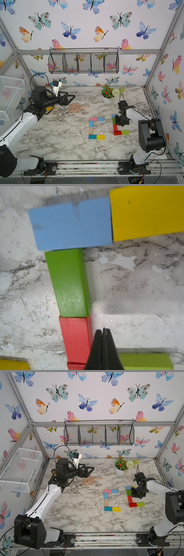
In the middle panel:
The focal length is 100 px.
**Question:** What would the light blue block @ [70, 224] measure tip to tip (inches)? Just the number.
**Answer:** 2.3

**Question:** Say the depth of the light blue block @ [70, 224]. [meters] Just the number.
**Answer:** 0.075

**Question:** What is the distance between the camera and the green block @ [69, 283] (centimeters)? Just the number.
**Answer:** 9.0

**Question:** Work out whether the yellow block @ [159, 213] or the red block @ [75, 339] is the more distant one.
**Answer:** red block

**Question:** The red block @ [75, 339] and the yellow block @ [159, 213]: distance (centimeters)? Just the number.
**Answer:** 12.6

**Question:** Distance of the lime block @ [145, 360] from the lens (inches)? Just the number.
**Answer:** 4.6

